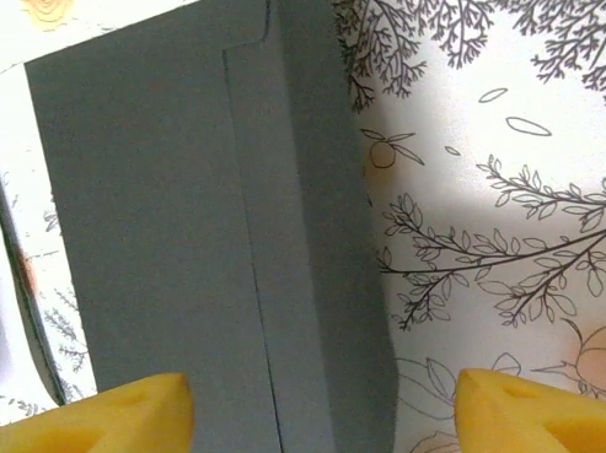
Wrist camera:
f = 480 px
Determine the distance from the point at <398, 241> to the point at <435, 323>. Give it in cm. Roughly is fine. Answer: 2 centimetres
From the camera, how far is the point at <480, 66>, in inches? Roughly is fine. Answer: 4 inches
